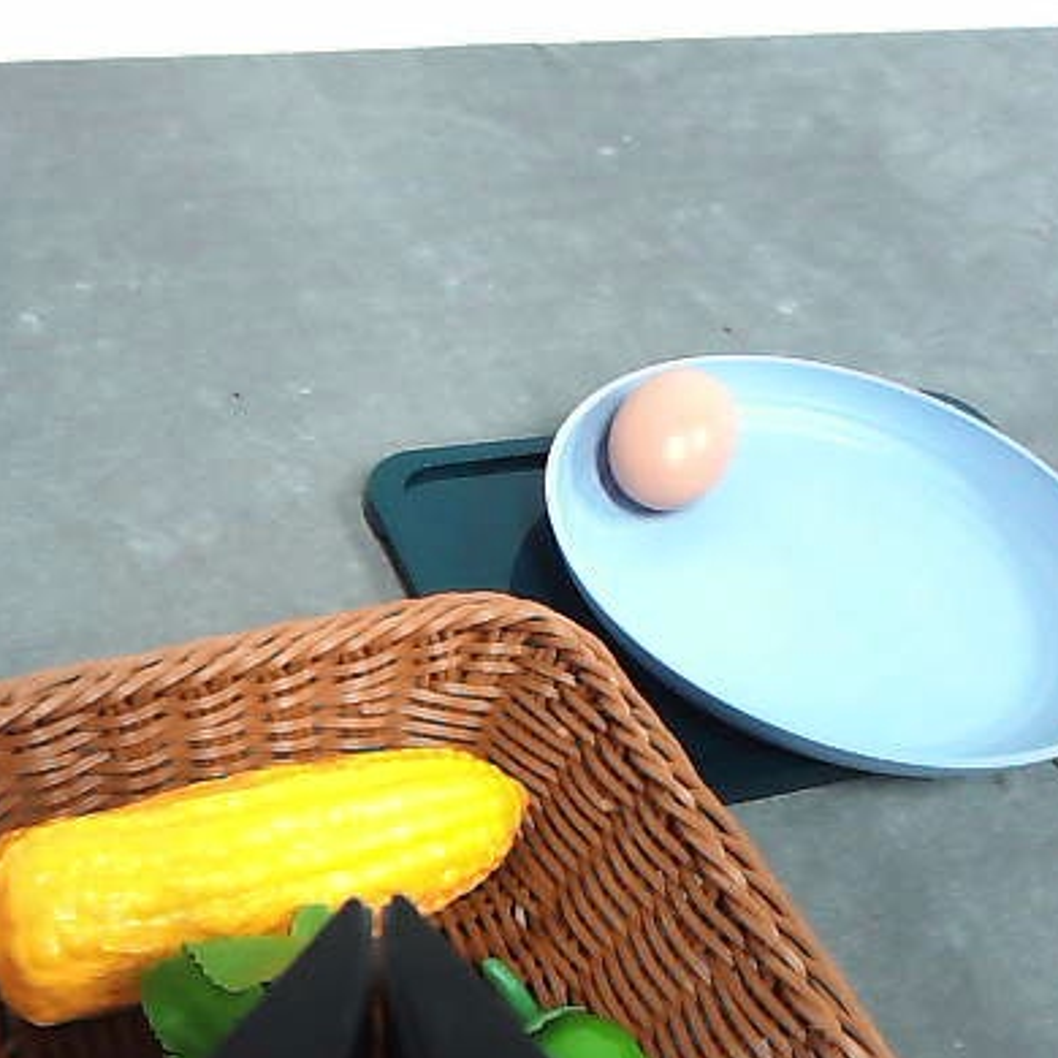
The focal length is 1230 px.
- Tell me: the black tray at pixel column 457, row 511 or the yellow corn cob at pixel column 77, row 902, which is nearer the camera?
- The yellow corn cob.
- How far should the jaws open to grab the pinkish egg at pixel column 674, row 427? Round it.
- 5cm.
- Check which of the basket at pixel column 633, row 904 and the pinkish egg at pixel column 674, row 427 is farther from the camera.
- The pinkish egg.
